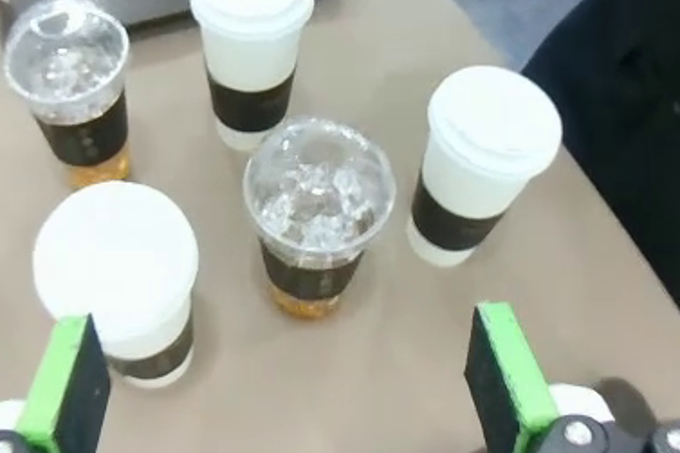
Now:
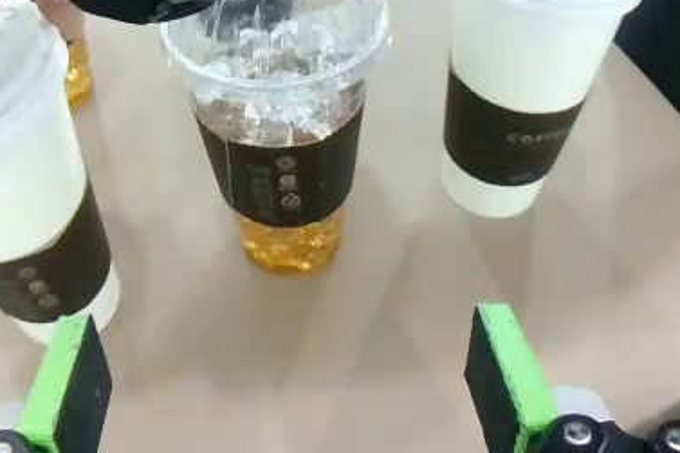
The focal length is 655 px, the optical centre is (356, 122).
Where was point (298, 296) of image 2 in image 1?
[318, 334]
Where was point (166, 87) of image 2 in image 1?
[191, 164]
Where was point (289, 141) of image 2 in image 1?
[329, 264]
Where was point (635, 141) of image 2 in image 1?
[547, 196]
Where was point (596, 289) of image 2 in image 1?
[516, 316]
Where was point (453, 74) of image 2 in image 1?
[423, 185]
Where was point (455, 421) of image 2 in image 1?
[428, 412]
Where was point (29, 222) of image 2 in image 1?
[170, 334]
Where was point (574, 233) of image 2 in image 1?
[501, 274]
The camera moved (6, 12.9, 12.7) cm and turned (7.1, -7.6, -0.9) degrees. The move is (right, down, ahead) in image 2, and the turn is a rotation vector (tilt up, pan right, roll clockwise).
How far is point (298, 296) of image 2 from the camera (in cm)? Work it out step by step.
Same point in image 1: (318, 334)
Lens distortion: too large to triangulate
Depth ≈ 32.8 cm
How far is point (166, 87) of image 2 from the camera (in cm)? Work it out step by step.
Same point in image 1: (191, 164)
Lens distortion: small
Corrected for the turn = (191, 164) rotated by (-7.1, 7.6, 0.9) degrees = (278, 243)
Parallax in y = 243 - 87 = 156 px
Pixels from centre = 243 - 122 = 121 px
Depth = (focal length × move down - pixels from centre × move ahead) / parallax = (655 × 12.9 - 121 × 12.7) / 156 = (8449.5 - 1536.7) / 156 = 6912.8 / 156 = 44.3 cm
